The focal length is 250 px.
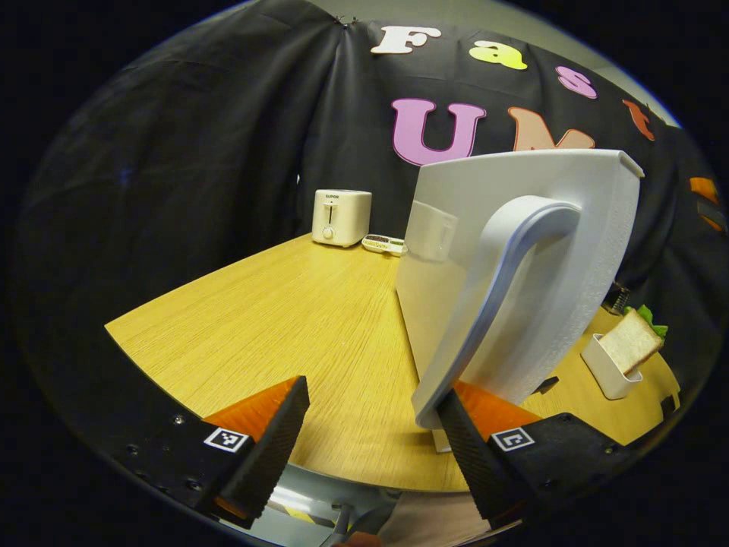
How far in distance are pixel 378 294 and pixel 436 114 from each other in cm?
67.1

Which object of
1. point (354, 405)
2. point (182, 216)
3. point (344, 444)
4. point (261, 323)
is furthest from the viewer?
point (182, 216)

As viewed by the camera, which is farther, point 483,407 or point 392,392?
point 392,392

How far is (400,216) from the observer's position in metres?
0.761

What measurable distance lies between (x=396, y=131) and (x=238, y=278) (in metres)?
0.678

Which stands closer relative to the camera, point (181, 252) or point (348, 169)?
point (181, 252)

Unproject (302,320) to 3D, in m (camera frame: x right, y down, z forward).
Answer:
(-0.074, 0.063, 0.279)

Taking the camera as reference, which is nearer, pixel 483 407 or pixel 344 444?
pixel 483 407

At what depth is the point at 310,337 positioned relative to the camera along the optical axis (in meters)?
0.250

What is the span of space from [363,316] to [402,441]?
7.46 inches

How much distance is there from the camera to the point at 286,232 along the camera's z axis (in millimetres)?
794

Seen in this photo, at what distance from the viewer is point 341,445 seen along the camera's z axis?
0.428 ft

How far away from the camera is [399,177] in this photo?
71.4cm

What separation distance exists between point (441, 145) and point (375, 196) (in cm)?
29.0

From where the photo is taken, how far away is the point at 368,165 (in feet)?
2.385

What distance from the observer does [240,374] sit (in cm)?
17.8

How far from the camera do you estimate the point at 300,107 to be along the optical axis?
603mm

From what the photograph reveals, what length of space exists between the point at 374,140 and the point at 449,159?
25.1 cm

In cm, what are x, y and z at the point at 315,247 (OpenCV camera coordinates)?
(-11.7, -7.1, 56.6)

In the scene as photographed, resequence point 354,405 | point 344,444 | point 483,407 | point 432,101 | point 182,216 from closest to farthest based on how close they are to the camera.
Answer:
point 483,407, point 344,444, point 354,405, point 182,216, point 432,101

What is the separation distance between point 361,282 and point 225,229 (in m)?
0.382

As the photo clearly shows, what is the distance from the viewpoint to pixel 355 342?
0.255 metres

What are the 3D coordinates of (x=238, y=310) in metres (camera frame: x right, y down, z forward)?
(-0.159, 0.052, 0.273)
